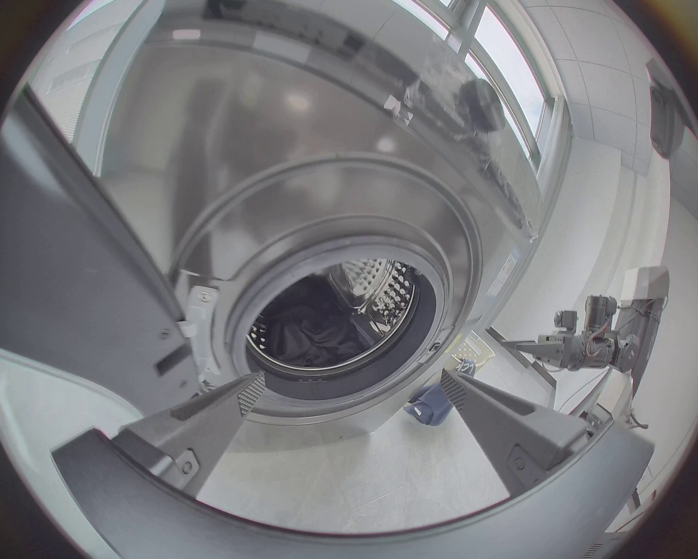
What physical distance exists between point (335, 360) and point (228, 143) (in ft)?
1.351

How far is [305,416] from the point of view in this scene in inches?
12.51

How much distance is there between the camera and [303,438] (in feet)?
1.246

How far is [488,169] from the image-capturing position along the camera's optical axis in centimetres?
15.9

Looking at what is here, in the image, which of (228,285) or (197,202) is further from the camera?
(228,285)

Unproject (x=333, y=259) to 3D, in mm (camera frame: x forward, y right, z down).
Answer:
(167, -14, -18)

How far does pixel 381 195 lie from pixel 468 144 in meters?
0.105

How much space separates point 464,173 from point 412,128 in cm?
7.7

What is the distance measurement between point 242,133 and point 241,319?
0.158 m

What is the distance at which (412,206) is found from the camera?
0.171m

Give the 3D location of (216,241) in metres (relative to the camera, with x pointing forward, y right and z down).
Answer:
(0.127, -0.103, -0.030)

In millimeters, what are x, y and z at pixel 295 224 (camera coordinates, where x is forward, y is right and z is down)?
(145, -43, -44)

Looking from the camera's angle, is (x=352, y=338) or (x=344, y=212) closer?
(x=344, y=212)

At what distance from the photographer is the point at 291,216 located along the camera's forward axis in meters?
0.141

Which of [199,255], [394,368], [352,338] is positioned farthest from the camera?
[352,338]

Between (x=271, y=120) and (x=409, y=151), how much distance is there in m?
0.108

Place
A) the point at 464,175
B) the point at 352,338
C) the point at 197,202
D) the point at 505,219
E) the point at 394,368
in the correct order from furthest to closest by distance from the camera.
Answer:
the point at 352,338 > the point at 394,368 > the point at 505,219 > the point at 464,175 > the point at 197,202

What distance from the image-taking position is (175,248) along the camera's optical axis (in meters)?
0.113

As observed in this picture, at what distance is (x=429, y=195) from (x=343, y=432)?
0.589m

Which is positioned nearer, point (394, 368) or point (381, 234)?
point (381, 234)

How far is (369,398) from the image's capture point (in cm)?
36.5

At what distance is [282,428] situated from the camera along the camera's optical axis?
0.315 meters

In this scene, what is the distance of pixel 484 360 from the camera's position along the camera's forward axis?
675 mm
